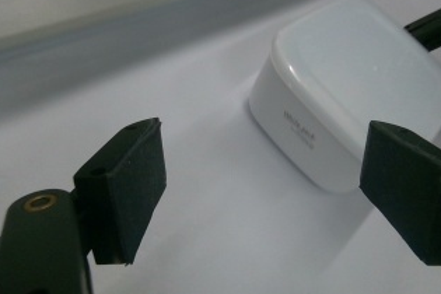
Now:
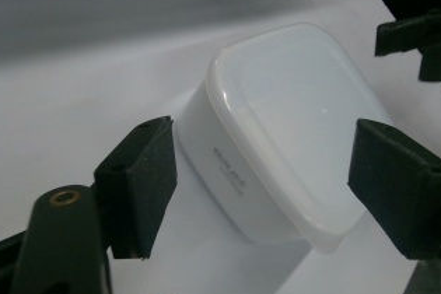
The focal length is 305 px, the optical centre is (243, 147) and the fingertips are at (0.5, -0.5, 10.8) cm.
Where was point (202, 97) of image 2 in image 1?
[269, 71]
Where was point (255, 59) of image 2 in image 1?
[310, 35]
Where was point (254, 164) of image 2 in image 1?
[321, 117]
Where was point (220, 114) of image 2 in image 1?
[288, 82]
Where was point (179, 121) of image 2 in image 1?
[250, 97]
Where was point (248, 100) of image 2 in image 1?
[309, 68]
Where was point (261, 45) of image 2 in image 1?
[312, 23]
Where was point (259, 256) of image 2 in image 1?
[333, 205]
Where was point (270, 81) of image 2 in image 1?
[326, 51]
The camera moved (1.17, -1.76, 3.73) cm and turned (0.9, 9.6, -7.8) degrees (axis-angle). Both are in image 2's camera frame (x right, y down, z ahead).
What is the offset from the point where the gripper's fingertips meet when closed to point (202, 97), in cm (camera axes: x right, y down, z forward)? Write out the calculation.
Same point in image 1: (269, 71)
Lens distortion: small
With the camera's turn undone = (269, 71) rotated by (-0.9, -9.6, 7.8) degrees = (228, 77)
Parallax in x = 228 − 202 = 26 px
Pixels from centre = 228 − 243 = -15 px
Depth = (focal length × move right − pixels from centre × move ahead) / parallax = (305 × 1.17 − (-15) × 3.73) / 26 = (356.85 − (-55.95)) / 26 = 412.8 / 26 = 15.9 cm
Right of the camera = (x − centre x) × depth / focal length = (202 − 243) × 15.9 / 305 = -2.1 cm
Down from the camera = (y − centre y) × depth / focal length = (97 − 147) × 15.9 / 305 = -2.6 cm
From the fingertips = (right, down, depth) − fingertips = (-2.1, -2.6, 15.9) − (0.5, -0.5, 10.8) = (-2.6, -2.1, 5.1) cm
Between the fingers? no
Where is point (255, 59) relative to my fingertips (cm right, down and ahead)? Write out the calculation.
Same point in image 1: (310, 35)
Lens distortion: small
With the camera's turn undone = (310, 35) rotated by (-0.9, -9.6, 7.8) degrees = (271, 50)
Parallax in x = 271 − 255 = 16 px
Pixels from centre = 271 − 243 = 28 px
Depth = (focal length × move right − pixels from centre × move ahead) / parallax = (305 × 1.17 − 28 × 3.73) / 16 = (356.85 − 104.44) / 16 = 252.41 / 16 = 15.8 cm
Right of the camera = (x − centre x) × depth / focal length = (255 − 243) × 15.8 / 305 = 0.6 cm
Down from the camera = (y − centre y) × depth / focal length = (59 − 147) × 15.8 / 305 = -4.6 cm
From the fingertips = (right, down, depth) − fingertips = (0.6, -4.6, 15.8) − (0.5, -0.5, 10.8) = (0.1, -4.1, 5.0) cm
Between the fingers? no
